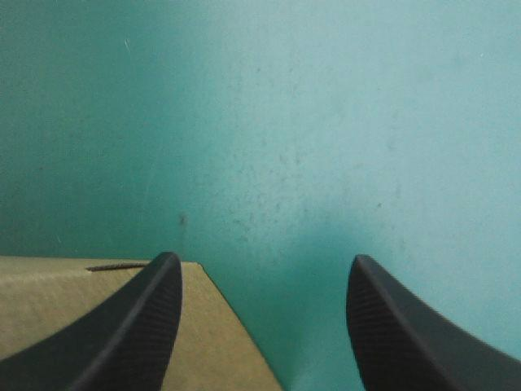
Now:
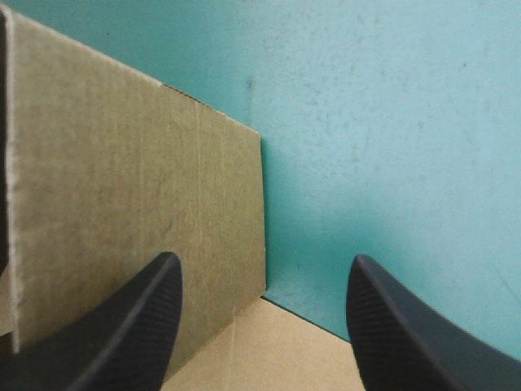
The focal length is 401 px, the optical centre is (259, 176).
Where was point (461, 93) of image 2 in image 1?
[378, 231]
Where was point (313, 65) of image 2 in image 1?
[240, 203]
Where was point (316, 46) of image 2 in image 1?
[242, 184]
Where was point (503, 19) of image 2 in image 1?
[410, 160]
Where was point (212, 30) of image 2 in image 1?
[143, 167]
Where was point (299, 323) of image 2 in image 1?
out of view
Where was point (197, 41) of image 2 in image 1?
[128, 178]
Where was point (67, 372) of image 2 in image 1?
on the gripper
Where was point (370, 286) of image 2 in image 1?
on the gripper
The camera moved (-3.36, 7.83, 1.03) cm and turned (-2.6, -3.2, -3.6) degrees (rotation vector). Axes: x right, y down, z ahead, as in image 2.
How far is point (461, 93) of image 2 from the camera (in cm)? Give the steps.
Match in image 1: (378, 231)
Lens distortion: small
Without the rotation = (378, 231) rotated by (2.6, 3.2, 3.6) degrees = (399, 222)
Shift in y = 222 - 93 = 129 px
Pixels from centre = 222 - 176 = 46 px
Depth = (focal length · move down - pixels from centre · move ahead) / shift = (401 · 7.83 - 46 · 1.03) / 129 = (3139.83 - 47.38) / 129 = 3092.45 / 129 = 24.0 cm
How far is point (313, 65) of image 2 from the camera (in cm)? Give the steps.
Match in image 1: (240, 203)
Lens distortion: small
Without the rotation = (240, 203) rotated by (2.6, 3.2, 3.6) degrees = (261, 184)
Shift in y = 184 - 65 = 119 px
Pixels from centre = 184 - 176 = 8 px
Depth = (focal length · move down - pixels from centre · move ahead) / shift = (401 · 7.83 - 8 · 1.03) / 119 = (3139.83 - 8.24) / 119 = 3131.59 / 119 = 26.3 cm
